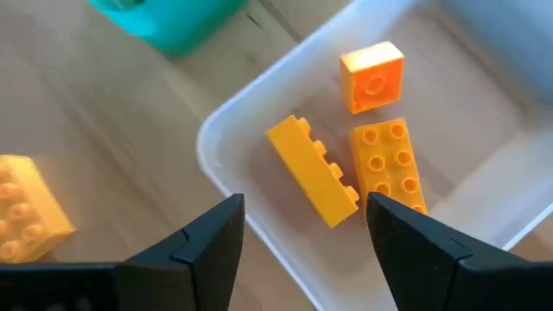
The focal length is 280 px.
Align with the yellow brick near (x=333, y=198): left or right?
right
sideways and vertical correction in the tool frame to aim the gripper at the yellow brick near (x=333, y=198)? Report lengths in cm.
right 1.8 cm and down 2.1 cm
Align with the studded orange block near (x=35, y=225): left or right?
left
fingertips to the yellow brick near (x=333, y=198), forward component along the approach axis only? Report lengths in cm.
4.3 cm
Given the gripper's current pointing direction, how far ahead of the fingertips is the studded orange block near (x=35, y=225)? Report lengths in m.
0.050 m
